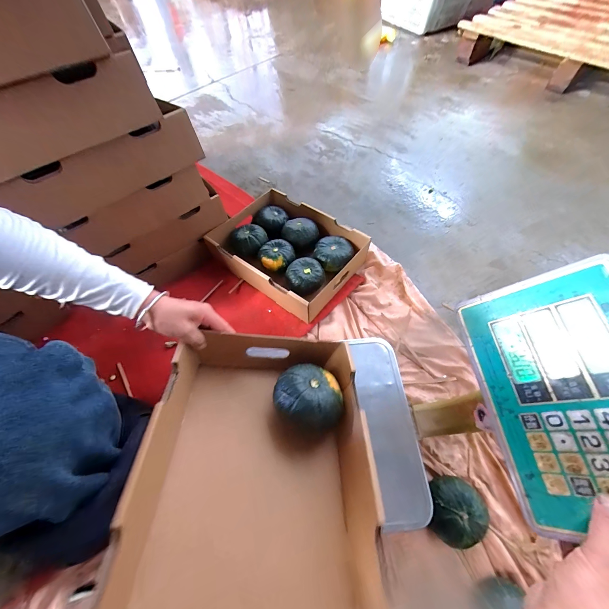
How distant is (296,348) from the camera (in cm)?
42.5

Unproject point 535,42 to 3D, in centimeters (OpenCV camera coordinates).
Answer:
(94.5, -107.3, 107.4)

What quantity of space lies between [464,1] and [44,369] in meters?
2.22

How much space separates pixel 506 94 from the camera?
113.4 centimetres

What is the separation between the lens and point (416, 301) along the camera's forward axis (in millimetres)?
649

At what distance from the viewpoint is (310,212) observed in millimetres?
714

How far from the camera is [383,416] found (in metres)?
0.46

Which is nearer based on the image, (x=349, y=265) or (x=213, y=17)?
(x=349, y=265)

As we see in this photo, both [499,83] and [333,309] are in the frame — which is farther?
[499,83]

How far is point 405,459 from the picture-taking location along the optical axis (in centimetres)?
42.5

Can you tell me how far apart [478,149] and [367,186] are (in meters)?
0.45

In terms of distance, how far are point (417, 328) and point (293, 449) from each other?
386 mm

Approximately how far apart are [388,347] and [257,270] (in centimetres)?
32.7

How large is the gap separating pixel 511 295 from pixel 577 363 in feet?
0.28

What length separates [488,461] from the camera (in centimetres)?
49.3

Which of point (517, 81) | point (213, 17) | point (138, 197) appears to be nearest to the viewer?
point (138, 197)

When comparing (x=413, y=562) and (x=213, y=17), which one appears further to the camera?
(x=213, y=17)

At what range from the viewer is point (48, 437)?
0.17 metres

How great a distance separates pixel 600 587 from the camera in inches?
6.76

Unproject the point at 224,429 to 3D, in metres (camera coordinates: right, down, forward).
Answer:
(-0.123, 0.191, 0.401)

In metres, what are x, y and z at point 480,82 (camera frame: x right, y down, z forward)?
(0.784, -0.991, 1.172)

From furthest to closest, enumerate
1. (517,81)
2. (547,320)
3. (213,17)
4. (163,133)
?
1. (213,17)
2. (517,81)
3. (163,133)
4. (547,320)

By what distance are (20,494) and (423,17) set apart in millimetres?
2079
